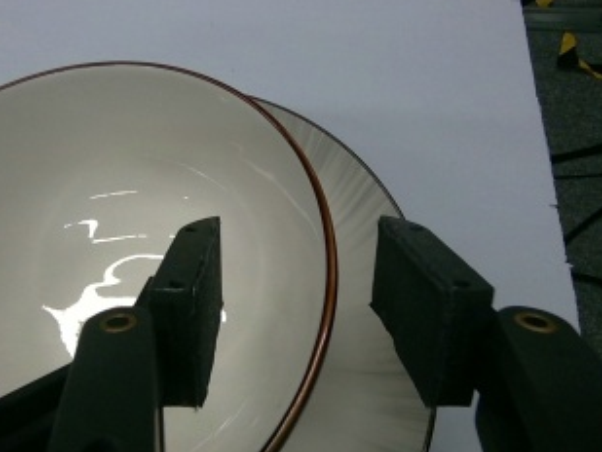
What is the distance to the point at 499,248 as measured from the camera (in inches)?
6.42

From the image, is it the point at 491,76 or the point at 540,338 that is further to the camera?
the point at 491,76

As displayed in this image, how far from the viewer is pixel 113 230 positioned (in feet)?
0.492

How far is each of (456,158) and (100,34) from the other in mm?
193

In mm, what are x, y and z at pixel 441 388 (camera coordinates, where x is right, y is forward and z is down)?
(25, 78, 29)

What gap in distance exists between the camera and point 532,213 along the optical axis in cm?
16.9

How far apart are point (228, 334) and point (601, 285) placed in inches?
41.95

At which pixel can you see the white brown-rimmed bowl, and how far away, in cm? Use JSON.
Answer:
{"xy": [84, 254], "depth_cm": 14.8}

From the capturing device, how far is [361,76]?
0.663 ft

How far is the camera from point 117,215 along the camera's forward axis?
0.149 metres

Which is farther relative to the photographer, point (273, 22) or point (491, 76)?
point (273, 22)

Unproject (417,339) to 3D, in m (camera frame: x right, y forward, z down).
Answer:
(0.022, 0.083, 0.022)

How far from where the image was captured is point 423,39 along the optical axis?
0.213m

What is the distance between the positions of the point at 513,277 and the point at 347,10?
0.512 feet

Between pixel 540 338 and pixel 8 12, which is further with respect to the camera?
pixel 8 12

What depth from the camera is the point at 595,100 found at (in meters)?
1.192

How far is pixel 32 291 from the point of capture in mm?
140

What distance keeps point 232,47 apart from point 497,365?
193mm
